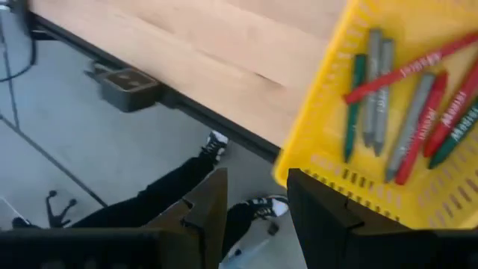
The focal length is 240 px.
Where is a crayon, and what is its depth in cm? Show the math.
Location: (426, 83)
Edges: (387, 181), (429, 73)
Size in pixels = √((429 - 387)² + (181 - 73)²) = 116 px
True size ≈ 8.4 cm
Depth = focal length × true size / size in pixels = 240 × 8.4 / 116 = 17.4 cm
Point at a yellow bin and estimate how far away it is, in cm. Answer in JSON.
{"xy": [434, 202], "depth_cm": 16.4}
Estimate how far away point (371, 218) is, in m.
0.06
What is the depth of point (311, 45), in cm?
19.5
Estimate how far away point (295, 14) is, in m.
0.19
